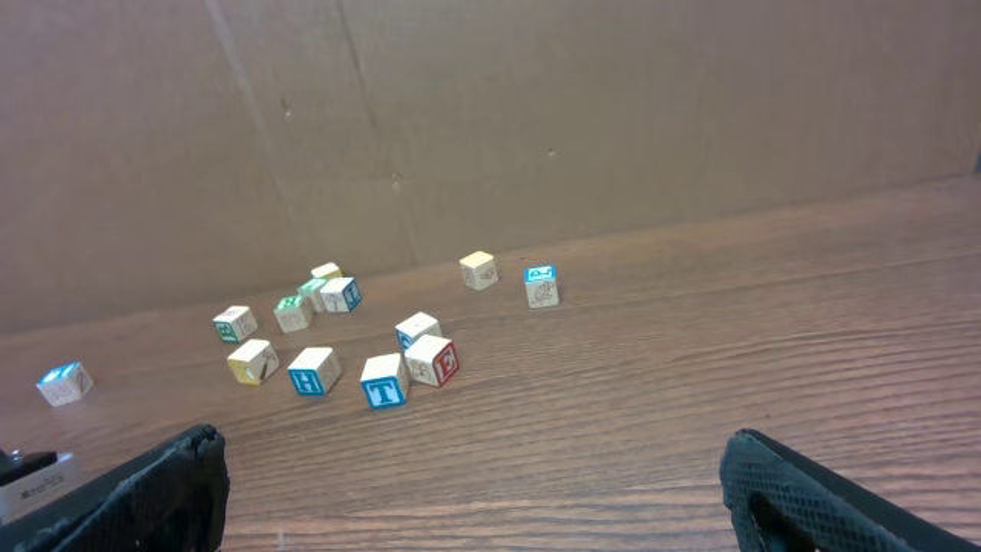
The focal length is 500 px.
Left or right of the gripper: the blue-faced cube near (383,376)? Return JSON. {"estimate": "left"}
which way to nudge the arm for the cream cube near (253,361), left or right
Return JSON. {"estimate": "left"}
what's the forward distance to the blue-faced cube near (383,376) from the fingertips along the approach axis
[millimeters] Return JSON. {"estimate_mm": 252}
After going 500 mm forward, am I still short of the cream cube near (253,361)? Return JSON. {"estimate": false}
